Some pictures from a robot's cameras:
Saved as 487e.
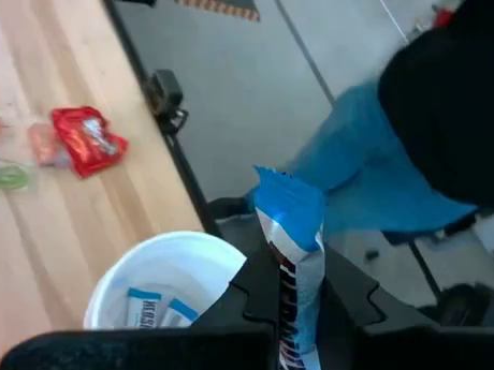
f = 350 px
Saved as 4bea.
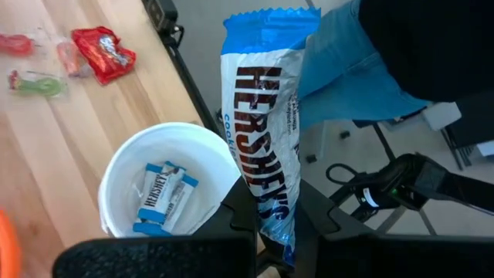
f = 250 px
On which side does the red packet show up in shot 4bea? left
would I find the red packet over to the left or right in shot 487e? left
